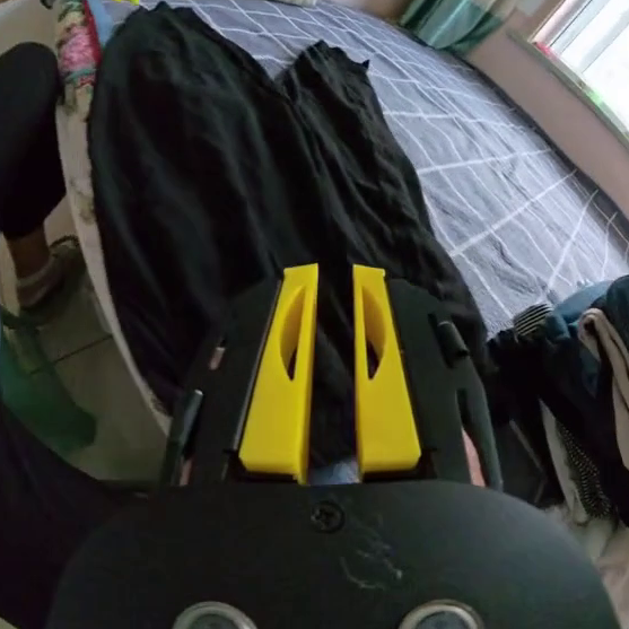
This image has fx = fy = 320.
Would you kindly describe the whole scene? A gripper is positioned over a black garment laid out on a bed with a grey bedspread patterned with white lines. A pile of clothes sits to the right, and part of a person is visible on the left. A window and a green curtain can be seen near the top right.
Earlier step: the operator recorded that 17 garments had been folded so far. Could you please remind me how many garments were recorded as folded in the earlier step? The operator recorded that 17 garments had been folded.
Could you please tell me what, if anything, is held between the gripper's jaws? The gripper's jaws are open and do not appear to be holding anything.
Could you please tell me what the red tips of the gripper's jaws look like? The jaw tips are yellow, not red.
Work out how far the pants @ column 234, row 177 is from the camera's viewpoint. 32.8 cm.
